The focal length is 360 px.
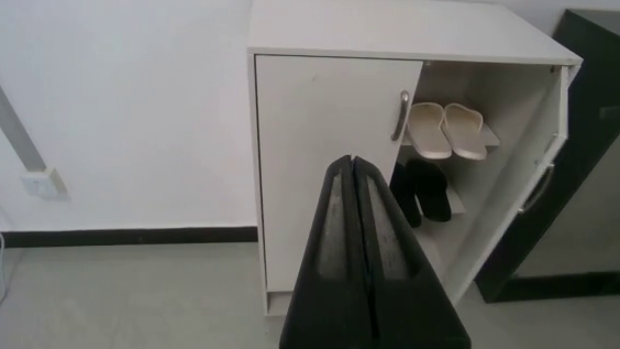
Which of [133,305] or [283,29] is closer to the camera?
[283,29]

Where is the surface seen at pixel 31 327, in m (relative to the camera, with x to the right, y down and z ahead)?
(-0.699, 0.385, 0.917)

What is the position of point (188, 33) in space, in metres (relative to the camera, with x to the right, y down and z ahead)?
(-0.237, -0.275, 0.720)

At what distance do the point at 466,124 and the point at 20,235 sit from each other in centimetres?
119.8

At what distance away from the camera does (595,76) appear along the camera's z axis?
0.668 m

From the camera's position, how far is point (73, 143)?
86.0 cm

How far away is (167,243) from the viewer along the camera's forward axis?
1.085 metres

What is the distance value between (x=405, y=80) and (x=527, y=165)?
31.2cm

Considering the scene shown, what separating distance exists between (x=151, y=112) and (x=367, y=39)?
536 mm

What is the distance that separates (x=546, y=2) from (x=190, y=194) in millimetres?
941

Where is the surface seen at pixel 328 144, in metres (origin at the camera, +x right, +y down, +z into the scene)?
(0.029, -0.047, 0.578)

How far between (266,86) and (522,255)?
761 millimetres

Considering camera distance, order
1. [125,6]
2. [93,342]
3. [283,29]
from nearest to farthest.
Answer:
1. [283,29]
2. [125,6]
3. [93,342]

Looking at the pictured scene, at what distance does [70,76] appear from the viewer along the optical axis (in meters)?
0.759

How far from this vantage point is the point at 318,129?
0.556 metres

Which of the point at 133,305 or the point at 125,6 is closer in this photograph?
the point at 125,6

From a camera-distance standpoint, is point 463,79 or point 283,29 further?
point 463,79

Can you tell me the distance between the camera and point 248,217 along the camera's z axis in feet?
3.454

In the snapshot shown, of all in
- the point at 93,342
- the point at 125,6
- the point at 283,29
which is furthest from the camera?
the point at 93,342

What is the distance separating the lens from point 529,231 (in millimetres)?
839

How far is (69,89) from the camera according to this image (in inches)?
30.55

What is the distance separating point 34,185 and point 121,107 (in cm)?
32.7

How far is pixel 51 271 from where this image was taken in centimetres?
101.8
